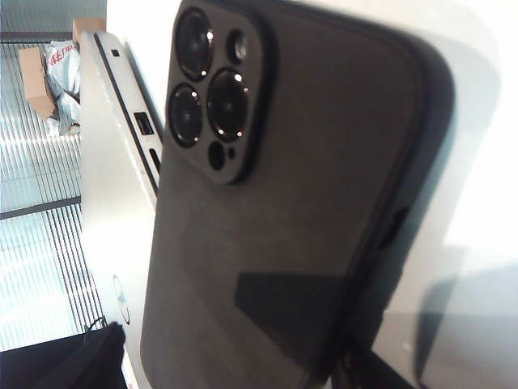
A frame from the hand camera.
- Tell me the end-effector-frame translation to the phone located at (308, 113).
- Right by 1.7cm, up by 5.8cm, forward by 0.5cm
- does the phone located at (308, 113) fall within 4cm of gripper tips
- No
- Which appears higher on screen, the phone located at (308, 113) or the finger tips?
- The phone located at (308, 113)
